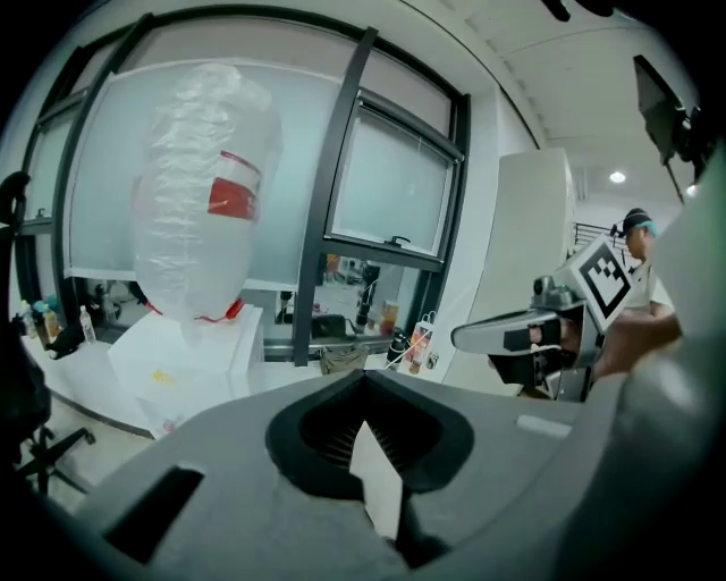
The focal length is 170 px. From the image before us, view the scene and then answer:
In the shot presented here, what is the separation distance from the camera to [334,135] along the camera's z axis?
63.5 centimetres

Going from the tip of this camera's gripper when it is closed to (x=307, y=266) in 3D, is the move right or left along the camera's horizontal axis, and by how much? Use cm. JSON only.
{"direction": "left", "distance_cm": 26.5}

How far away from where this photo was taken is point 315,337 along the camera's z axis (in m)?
1.139

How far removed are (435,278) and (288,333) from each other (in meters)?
1.085

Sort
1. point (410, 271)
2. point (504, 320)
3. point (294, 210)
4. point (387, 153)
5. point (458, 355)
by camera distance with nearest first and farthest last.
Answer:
point (504, 320), point (294, 210), point (387, 153), point (458, 355), point (410, 271)

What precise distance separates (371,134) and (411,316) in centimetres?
133.2

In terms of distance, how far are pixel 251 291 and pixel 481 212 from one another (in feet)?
4.827

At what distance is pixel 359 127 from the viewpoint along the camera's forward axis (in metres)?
0.736

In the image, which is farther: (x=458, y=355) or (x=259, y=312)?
(x=458, y=355)

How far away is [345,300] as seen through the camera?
114.0 centimetres

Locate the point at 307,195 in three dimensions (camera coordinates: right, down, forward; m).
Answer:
(-0.266, -0.436, 0.740)

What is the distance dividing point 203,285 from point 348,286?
88.1 cm

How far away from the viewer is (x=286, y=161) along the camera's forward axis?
2.145 feet

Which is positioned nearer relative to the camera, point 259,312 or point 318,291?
point 259,312

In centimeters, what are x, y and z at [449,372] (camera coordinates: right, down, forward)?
(60.9, 60.9, 106.1)

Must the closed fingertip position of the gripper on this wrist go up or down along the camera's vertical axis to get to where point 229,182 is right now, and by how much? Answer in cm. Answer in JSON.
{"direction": "up", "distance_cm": 22.1}

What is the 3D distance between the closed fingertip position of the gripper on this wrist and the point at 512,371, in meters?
0.189

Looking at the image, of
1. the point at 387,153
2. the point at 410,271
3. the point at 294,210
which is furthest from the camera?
the point at 410,271

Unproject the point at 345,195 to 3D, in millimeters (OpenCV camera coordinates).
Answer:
(-95, -475, 826)

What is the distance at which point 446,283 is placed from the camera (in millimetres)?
1171

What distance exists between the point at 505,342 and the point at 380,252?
85.2cm

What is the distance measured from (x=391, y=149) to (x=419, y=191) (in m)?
0.312

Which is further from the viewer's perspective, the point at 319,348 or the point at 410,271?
the point at 410,271

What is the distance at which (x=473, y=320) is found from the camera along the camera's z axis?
958mm

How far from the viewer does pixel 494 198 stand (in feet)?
2.772

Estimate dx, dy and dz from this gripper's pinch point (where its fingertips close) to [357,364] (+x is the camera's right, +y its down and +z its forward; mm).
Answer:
(-39, 373, 774)

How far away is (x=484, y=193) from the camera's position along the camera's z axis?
0.897 meters
